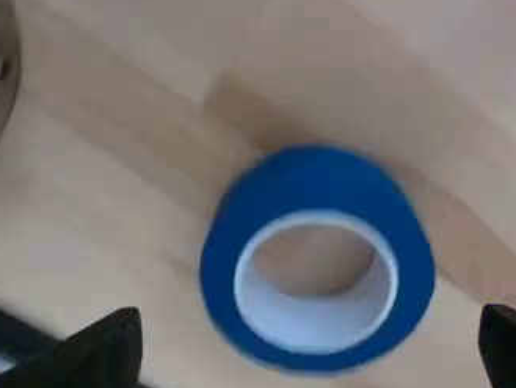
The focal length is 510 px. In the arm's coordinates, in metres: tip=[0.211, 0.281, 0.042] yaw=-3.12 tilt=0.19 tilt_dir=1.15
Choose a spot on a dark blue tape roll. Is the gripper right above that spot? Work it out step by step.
Dark blue tape roll: pixel (312, 178)
Going straight down, the gripper lands at: (326, 227)
Error right in the image ≈ -0.005 m
Error up in the image ≈ 0.021 m
Image right, in the arm's axes = (cos(yaw), sin(yaw)) = (cos(-3.12), sin(-3.12)) = (-1.000, -0.022)
Image up, in the arm's axes = (-sin(yaw), cos(yaw)) = (0.022, -1.000)
Move = error right * image right + error up * image up = -0.005 * (-1.000, -0.022) + 0.021 * (0.022, -1.000) = (0.005, -0.021) m
New position = tip + move = (0.211, 0.281) + (0.005, -0.021) = (0.216, 0.260) m
Length of the move = sqrt(0.005^2 + (-0.021)^2) = 0.022 m
Lined up (within 0.02 m)? 0.022 >= 0.02, so no
